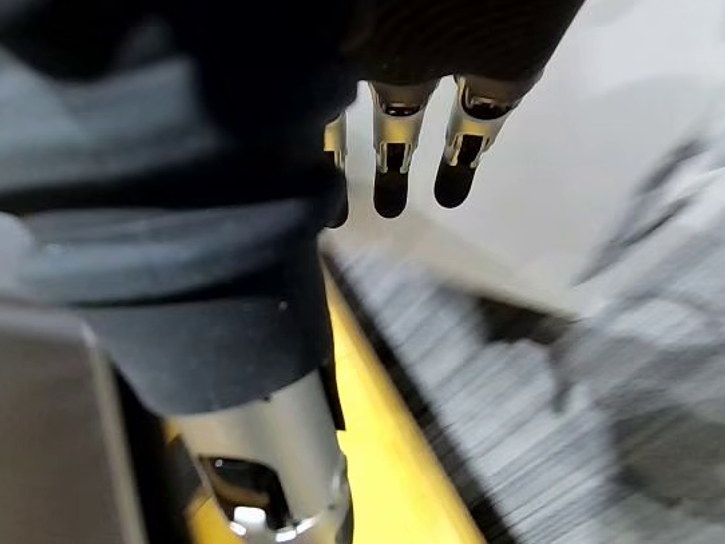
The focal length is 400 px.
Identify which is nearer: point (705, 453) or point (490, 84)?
point (490, 84)

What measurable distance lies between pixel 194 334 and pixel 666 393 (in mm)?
562

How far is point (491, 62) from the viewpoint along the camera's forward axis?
0.07 meters

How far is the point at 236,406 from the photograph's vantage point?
0.220 ft

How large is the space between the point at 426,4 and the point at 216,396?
70 mm

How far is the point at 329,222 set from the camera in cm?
6.6

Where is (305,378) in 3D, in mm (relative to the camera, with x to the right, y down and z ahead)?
(-10, 20, 73)

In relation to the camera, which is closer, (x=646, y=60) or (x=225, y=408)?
(x=225, y=408)

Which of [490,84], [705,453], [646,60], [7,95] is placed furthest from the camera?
[705,453]

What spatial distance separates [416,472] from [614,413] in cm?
26.2

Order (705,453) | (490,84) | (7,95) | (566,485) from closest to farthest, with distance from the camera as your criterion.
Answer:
(7,95) < (490,84) < (705,453) < (566,485)

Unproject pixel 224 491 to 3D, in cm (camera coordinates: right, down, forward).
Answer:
(-2.6, 4.1, 7.5)

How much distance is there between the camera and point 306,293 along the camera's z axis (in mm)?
69

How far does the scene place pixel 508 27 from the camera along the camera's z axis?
66 millimetres

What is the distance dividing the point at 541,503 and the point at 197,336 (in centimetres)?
63.3

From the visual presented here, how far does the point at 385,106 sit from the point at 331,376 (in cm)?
7.7

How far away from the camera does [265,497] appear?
0.248 ft

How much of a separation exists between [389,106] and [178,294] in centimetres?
8.3

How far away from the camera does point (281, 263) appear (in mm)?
62

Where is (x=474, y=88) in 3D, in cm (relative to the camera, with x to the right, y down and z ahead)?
(2.7, -4.5, 9.9)

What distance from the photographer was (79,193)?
51 mm

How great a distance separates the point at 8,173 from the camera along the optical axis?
0.05 metres

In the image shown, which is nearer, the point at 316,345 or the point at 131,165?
the point at 131,165
